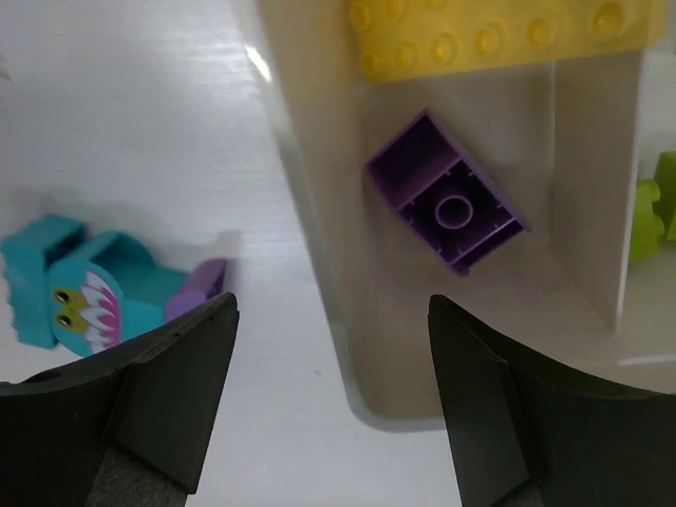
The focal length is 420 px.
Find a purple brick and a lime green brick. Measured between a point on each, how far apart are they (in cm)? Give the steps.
Purple brick: at (430, 158), depth ≈ 16.3 cm
Lime green brick: at (649, 227), depth ≈ 17.2 cm
Gap in the image plane ≈ 9.7 cm
Depth gap = 17.2 - 16.3 = 0.9 cm
Distance = sqrt(gap in the image plane^2 + depth gap^2) = sqrt(9.7^2 + 0.9^2) = 9.7 cm
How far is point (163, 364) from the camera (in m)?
0.092
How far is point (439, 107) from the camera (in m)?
0.173
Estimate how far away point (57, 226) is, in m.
0.206
